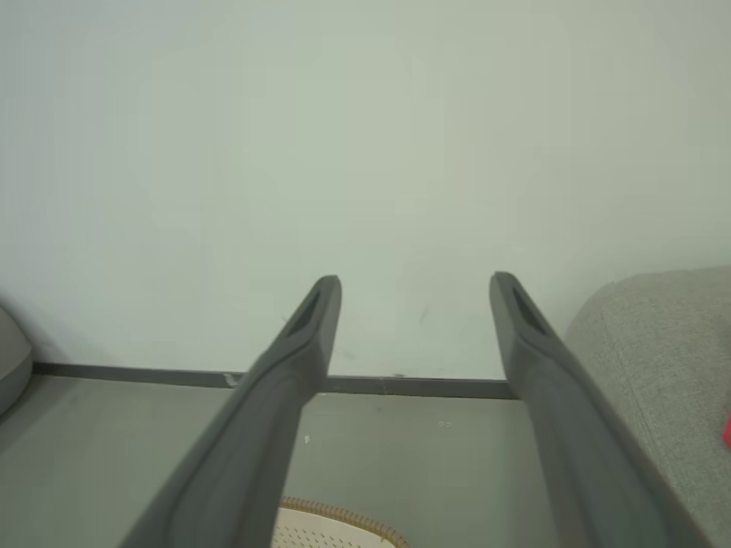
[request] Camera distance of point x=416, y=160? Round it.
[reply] 48 centimetres.
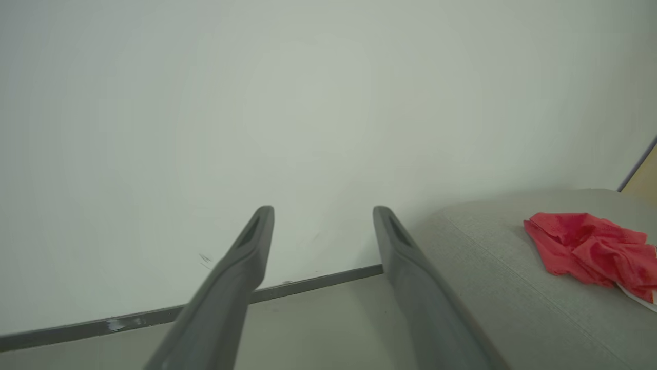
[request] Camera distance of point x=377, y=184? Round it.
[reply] 60 centimetres.
